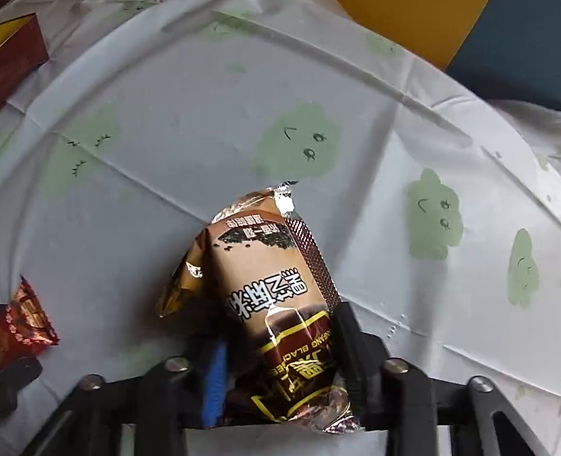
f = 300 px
Input: What's the camera's distance to the point at x=494, y=108, in cm? Roughly is fine. Spell it out.
Output: Fifty-one centimetres
Input: Out of the point at x=478, y=15 and the point at x=452, y=426, which one is the farther away?
Output: The point at x=478, y=15
Input: Find the depth of the point at x=182, y=419. [cm] Roughly is fine. Spell it out.
Output: Six centimetres
Input: I want to know how far the point at x=493, y=107 is from the camera. [cm] Roughly is fine. Spell it out.
Output: Fifty-two centimetres
